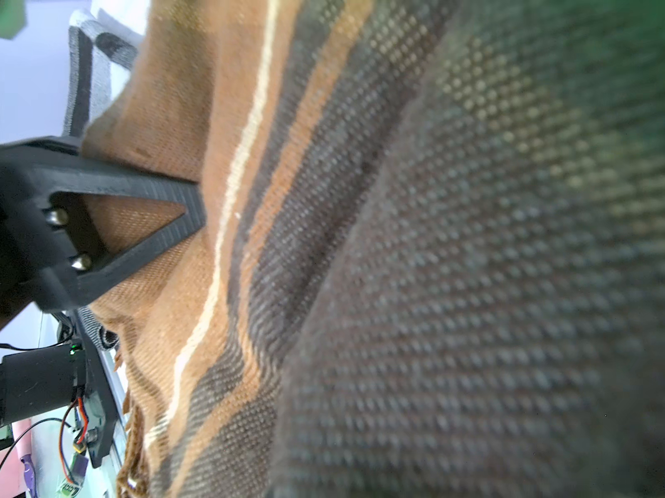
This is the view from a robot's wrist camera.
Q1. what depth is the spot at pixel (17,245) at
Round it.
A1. The spot at pixel (17,245) sits about 12 centimeters away.

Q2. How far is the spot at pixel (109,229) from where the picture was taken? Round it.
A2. 14 centimeters or so.

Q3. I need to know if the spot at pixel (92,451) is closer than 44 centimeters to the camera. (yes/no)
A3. Yes.

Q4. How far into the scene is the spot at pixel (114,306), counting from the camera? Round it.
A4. I'd estimate 15 centimeters.

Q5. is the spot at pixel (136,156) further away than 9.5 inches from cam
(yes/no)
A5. No.

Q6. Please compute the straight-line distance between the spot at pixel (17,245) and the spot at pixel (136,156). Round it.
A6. approx 6 centimeters

